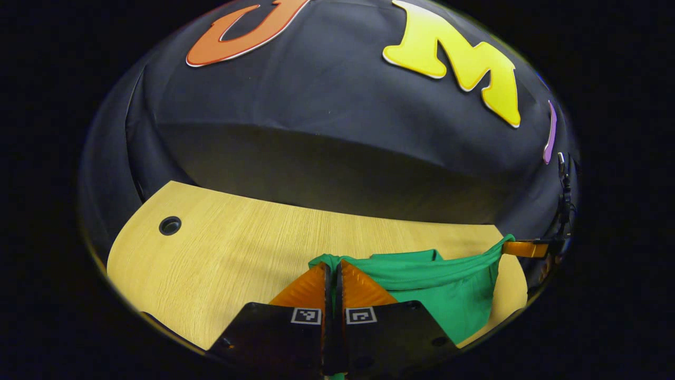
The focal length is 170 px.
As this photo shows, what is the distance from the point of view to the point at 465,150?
0.227 meters

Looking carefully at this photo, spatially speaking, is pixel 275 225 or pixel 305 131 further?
pixel 275 225

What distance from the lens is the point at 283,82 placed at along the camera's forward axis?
18.1 cm

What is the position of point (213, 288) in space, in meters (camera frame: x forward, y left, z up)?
(0.155, 0.178, -0.159)

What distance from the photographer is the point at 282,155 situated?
0.805ft

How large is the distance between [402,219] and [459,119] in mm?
263

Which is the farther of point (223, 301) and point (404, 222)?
point (404, 222)

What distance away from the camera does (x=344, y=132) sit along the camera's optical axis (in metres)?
0.220

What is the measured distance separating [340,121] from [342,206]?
0.178m

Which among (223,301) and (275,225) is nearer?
(223,301)

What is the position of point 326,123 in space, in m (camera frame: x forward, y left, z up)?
(0.213, 0.012, 0.108)

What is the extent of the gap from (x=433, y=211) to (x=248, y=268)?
0.387 metres

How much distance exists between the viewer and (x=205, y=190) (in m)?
0.304

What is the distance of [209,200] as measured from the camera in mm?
287

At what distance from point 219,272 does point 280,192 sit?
0.641 ft

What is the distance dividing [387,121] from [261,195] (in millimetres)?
266

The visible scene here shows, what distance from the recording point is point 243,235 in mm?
254

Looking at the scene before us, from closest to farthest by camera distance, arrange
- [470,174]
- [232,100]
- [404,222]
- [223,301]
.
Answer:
[223,301] → [232,100] → [470,174] → [404,222]

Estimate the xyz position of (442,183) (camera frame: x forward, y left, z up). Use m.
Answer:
(0.276, -0.205, 0.020)

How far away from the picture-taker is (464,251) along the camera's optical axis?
31.1 centimetres

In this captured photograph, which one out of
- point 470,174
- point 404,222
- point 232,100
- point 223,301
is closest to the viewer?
point 223,301

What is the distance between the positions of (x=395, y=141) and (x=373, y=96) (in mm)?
80

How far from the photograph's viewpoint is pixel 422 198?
305 millimetres
